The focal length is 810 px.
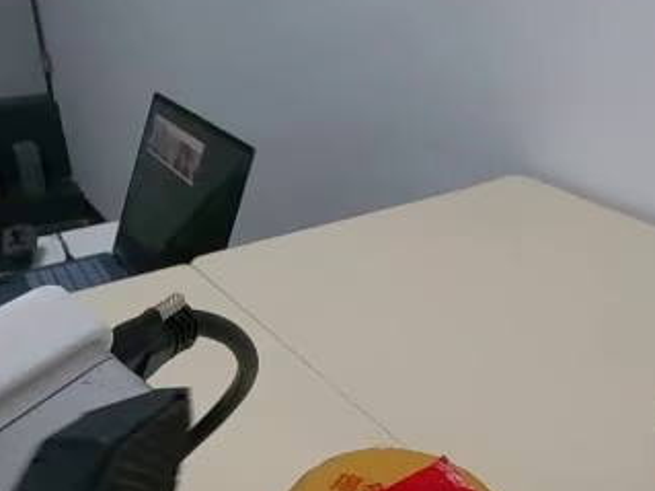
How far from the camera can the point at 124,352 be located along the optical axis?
172mm

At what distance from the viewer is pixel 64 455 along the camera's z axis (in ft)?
0.251

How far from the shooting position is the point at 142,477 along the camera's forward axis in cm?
8.3

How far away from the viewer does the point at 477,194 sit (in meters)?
0.845

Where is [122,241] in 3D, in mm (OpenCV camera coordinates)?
(-263, -2, 1065)

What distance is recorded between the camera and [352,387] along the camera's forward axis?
51.6 cm

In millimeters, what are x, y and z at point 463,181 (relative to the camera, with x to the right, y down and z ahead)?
(161, -72, 971)

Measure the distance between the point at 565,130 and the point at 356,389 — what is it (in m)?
0.442

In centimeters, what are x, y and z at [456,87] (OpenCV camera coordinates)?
(14.9, -17.7, 94.9)

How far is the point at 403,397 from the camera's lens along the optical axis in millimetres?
503

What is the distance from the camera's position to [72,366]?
5.76 inches

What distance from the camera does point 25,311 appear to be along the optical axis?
0.147 m

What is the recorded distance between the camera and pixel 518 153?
0.891 m

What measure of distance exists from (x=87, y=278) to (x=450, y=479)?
3.188ft
